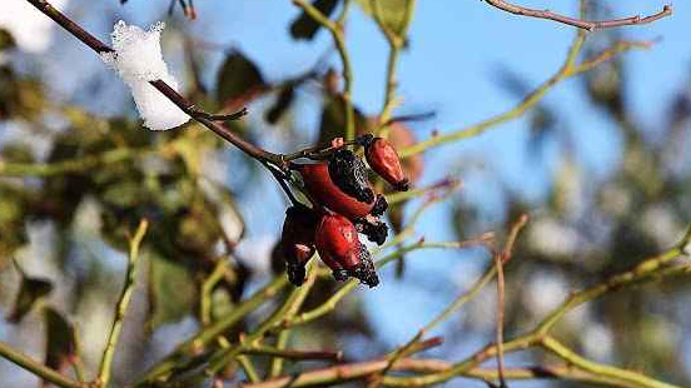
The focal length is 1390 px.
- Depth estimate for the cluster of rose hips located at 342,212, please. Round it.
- Approximately 29 cm.
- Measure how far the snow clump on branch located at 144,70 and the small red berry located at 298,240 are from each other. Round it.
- Best guess: 5 cm.
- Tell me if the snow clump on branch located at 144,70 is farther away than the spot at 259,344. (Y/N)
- N
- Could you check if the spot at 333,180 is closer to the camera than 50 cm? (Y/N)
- Y
